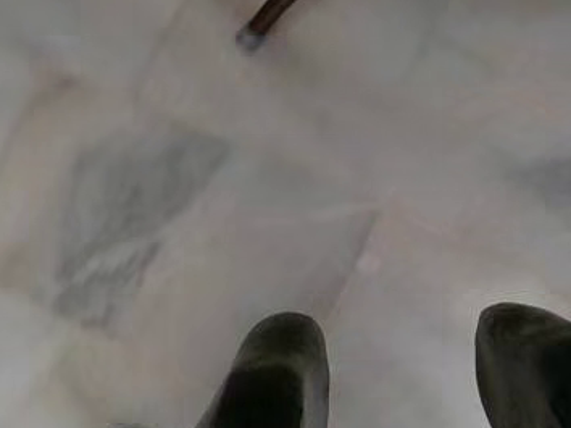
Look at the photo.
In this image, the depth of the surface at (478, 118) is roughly 0.675m.
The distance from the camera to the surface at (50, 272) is 0.732m.
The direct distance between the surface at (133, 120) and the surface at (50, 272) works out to 0.193m.
